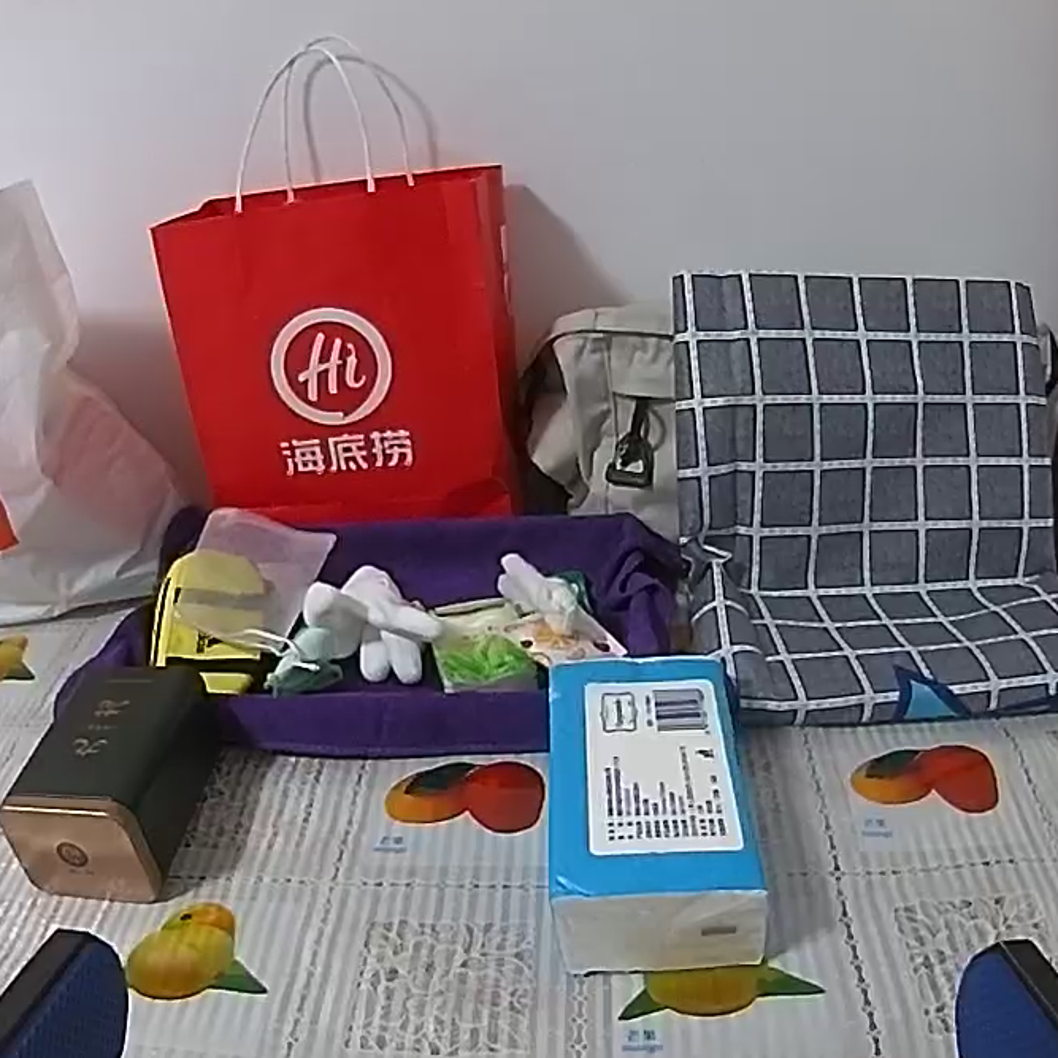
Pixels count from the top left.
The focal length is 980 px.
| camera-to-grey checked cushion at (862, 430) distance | 23.7 inches |
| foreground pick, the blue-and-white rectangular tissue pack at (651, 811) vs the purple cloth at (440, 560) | the blue-and-white rectangular tissue pack |
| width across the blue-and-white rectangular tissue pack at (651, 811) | 3.5 inches |
